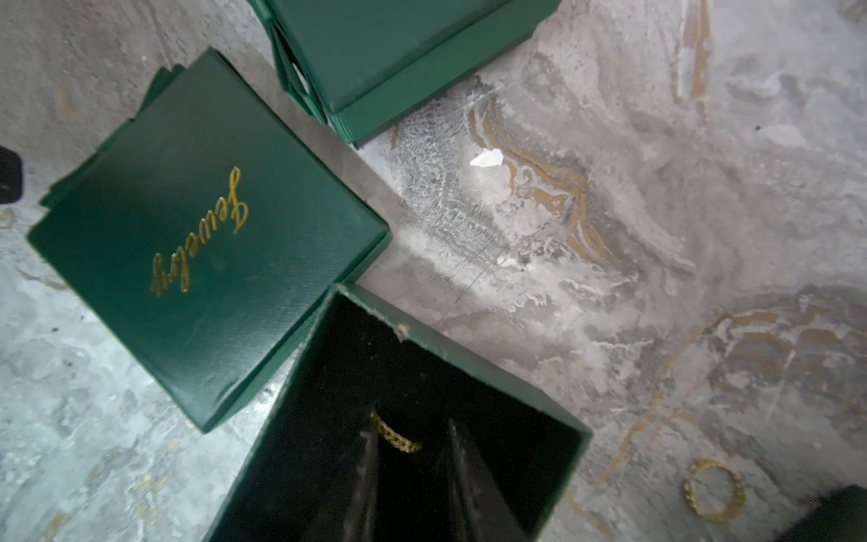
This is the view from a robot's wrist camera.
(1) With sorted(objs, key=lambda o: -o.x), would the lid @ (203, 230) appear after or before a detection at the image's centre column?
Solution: After.
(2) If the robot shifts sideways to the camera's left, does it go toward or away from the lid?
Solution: Toward.
